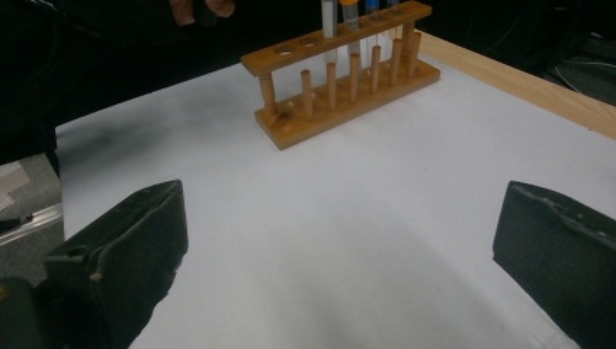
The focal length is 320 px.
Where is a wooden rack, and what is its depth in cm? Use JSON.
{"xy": [295, 118], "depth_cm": 36.1}
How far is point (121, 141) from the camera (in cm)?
38.5
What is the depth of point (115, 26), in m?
0.281
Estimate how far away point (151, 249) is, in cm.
7.0
